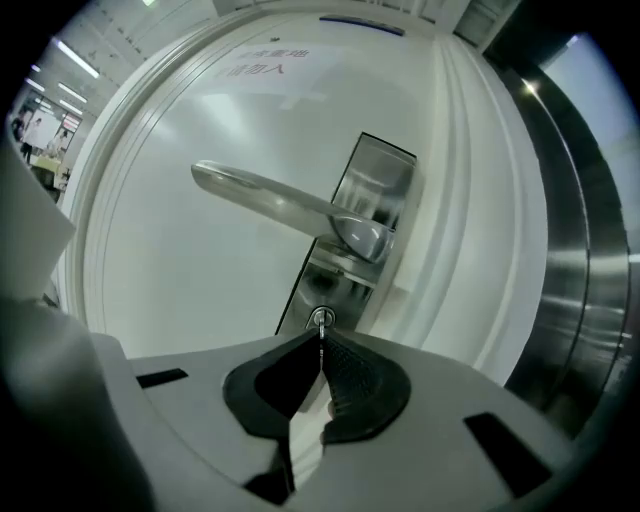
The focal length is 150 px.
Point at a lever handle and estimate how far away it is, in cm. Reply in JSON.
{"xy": [292, 207], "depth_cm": 7.6}
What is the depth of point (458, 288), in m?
0.102
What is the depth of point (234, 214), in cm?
14.5
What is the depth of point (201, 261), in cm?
14.4
